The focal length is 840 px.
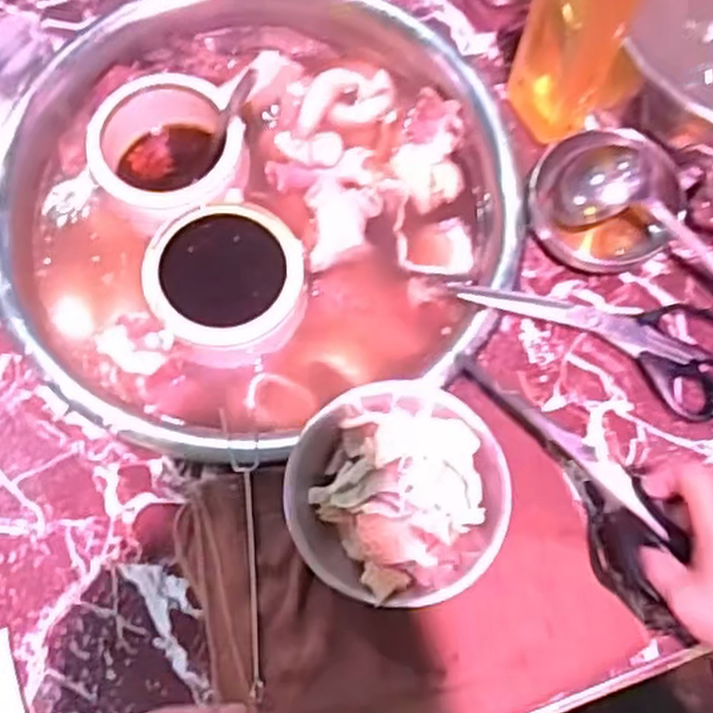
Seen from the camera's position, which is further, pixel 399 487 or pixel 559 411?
pixel 559 411

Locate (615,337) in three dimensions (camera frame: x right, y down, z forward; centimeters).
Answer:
(20.2, -1.4, 66.1)

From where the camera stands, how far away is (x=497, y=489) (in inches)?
22.92

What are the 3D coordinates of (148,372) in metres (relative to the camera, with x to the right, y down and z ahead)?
(-0.165, 0.013, 0.660)

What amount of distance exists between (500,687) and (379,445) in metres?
0.19

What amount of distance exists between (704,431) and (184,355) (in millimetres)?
410

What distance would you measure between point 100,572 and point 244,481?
0.409 feet

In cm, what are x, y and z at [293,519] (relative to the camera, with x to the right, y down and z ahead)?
(-4.3, 11.1, 56.4)

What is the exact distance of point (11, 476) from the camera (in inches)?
24.54

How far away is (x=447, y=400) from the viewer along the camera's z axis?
1.963 feet

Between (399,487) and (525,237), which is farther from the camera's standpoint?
(525,237)

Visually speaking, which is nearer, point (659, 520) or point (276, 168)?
point (659, 520)

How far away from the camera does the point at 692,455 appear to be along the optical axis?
0.64 metres

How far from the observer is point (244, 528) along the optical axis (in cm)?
60.3

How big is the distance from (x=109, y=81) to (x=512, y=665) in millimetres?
593

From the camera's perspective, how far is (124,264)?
0.71 m

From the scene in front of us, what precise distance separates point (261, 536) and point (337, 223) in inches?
10.95

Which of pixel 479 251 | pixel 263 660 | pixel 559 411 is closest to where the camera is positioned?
pixel 263 660

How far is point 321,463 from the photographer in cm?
58.8

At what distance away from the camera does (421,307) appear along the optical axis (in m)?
0.70

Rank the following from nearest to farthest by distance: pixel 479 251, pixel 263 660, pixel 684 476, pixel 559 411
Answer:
pixel 684 476 < pixel 263 660 < pixel 559 411 < pixel 479 251

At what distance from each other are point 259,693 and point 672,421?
36.8 centimetres

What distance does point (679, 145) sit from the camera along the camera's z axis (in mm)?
711
